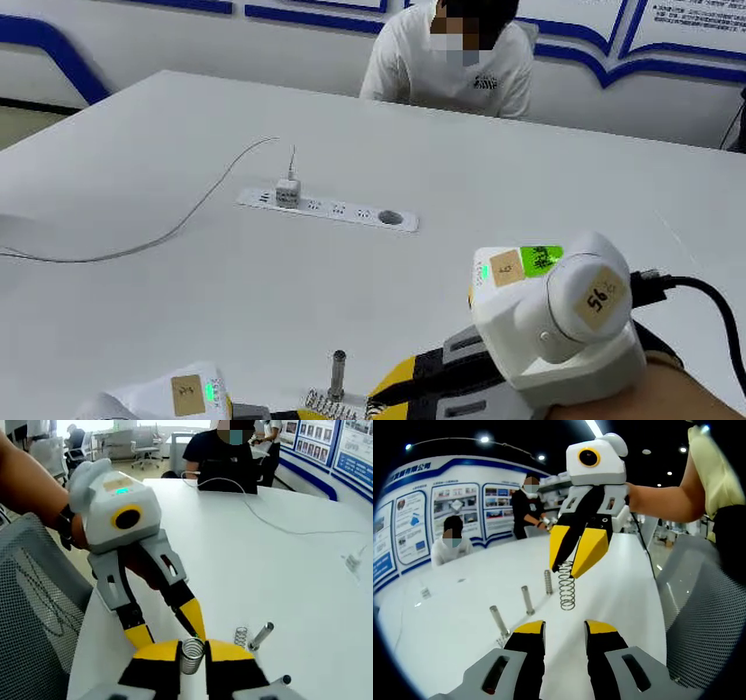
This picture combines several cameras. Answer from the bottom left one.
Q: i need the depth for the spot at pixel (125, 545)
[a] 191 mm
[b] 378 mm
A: [a]
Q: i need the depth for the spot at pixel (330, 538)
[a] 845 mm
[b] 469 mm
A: [b]
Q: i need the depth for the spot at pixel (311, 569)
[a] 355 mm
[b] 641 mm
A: [a]
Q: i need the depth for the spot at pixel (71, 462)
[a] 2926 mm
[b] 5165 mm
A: [a]
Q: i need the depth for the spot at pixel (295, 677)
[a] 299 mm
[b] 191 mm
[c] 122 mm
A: [b]
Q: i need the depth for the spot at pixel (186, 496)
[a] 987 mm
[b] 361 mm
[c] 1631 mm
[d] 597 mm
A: [d]
